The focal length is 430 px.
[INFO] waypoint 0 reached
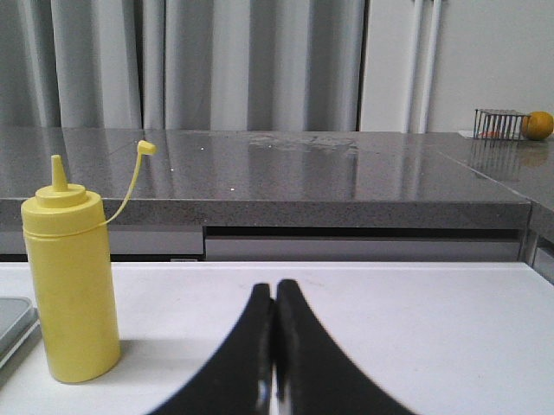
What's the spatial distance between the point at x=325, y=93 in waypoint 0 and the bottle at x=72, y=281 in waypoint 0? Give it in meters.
0.982 metres

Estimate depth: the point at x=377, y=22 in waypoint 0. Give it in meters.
1.111 metres

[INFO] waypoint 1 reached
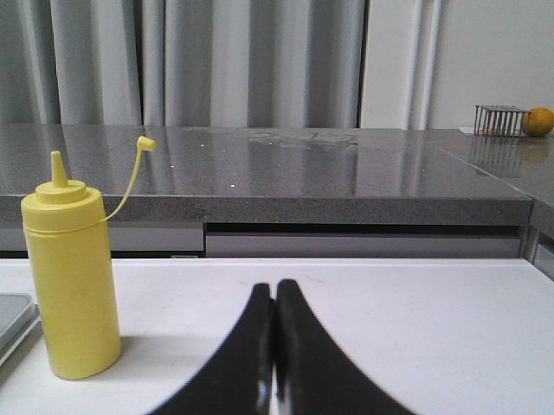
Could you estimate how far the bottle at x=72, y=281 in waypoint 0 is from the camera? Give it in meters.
0.331 metres

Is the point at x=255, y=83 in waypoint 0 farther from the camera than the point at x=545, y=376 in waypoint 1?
yes

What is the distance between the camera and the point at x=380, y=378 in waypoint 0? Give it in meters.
0.391 metres

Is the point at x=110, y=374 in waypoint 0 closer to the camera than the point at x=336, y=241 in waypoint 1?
yes

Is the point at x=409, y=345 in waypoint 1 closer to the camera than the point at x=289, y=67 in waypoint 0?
yes

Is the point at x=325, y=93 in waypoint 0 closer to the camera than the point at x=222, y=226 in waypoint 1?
no

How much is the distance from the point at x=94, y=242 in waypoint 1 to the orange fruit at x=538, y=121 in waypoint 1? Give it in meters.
1.070 metres

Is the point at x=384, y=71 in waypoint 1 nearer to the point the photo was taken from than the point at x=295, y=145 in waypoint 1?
no

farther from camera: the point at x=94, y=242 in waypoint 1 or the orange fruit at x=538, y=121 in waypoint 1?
the orange fruit at x=538, y=121 in waypoint 1

